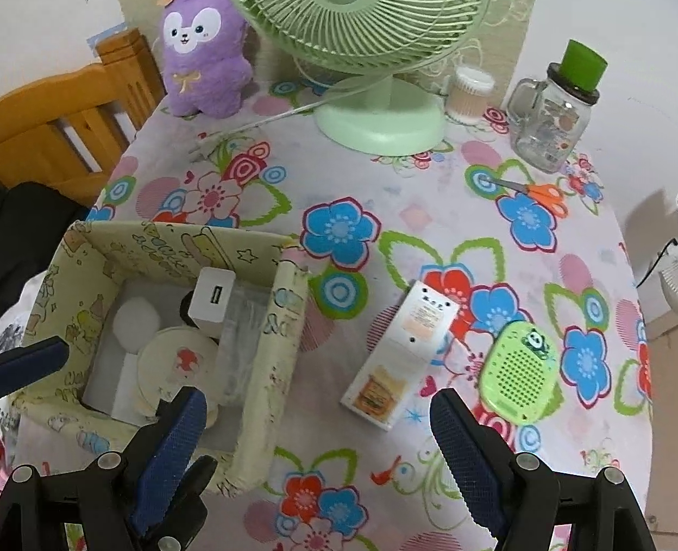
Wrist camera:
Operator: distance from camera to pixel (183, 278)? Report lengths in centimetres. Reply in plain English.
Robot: I'd say 25.9 centimeters.
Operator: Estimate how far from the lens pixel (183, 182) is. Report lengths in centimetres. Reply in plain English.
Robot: 36.0 centimeters from the camera.
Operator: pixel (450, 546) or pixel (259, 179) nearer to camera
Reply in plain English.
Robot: The closer one is pixel (450, 546).
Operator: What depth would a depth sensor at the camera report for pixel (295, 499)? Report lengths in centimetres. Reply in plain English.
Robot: Roughly 21.4 centimeters from the viewpoint.
